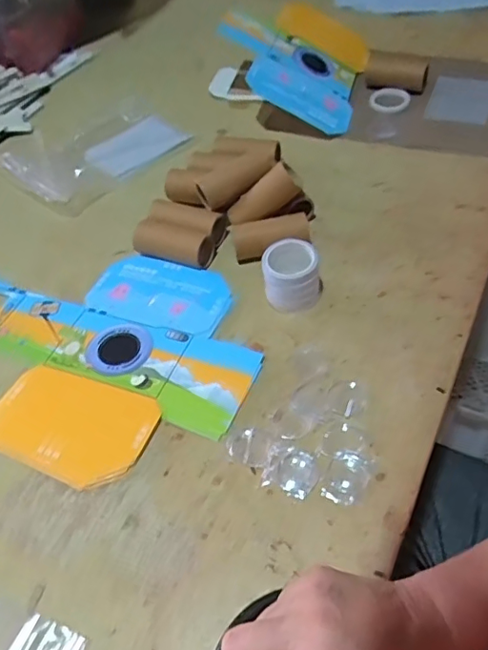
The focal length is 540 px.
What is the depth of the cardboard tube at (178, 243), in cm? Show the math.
Endpoints: (133, 233), (214, 254)
Actual span ≈ 8.0 cm
Span in pixels = √((214 - 133)² + (254 - 233)²) = 84 px
Distance = focal length × actual span / span in pixels = 540 × 8.0 / 84 = 51.4 cm
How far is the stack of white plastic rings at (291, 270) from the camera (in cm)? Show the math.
Endpoints: (290, 237), (290, 312)
Actual span ≈ 6.5 cm
Span in pixels = 312 - 237 = 75 px
Distance = focal length × actual span / span in pixels = 540 × 6.5 / 75 = 46.8 cm
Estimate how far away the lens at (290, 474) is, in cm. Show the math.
Endpoints: (265, 461), (318, 482)
Actual span ≈ 4.1 cm
Span in pixels = √((318 - 265)² + (482 - 461)²) = 57 px
Distance = focal length × actual span / span in pixels = 540 × 4.1 / 57 = 38.8 cm
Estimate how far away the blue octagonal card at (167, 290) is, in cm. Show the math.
Endpoints: (96, 280), (229, 310)
Actual span ≈ 12.6 cm
Span in pixels = √((229 - 96)² + (310 - 280)²) = 136 px
Distance = focal length × actual span / span in pixels = 540 × 12.6 / 136 = 50.0 cm
